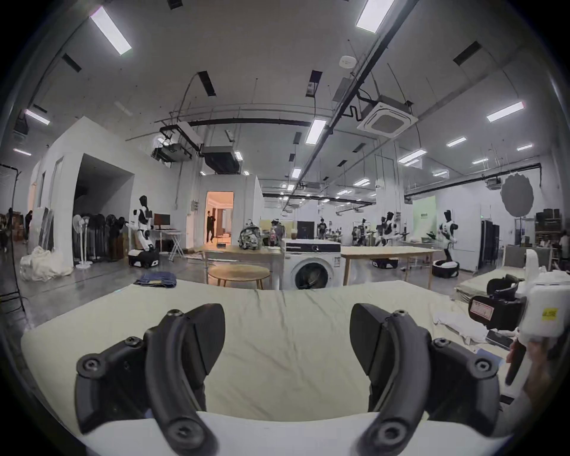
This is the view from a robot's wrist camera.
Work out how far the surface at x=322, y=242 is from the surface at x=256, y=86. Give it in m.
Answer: About 5.1 m
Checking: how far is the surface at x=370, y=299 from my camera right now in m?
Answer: About 0.9 m
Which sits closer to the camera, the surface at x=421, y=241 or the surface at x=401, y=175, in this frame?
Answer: The surface at x=421, y=241
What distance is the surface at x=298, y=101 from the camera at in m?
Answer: About 4.6 m
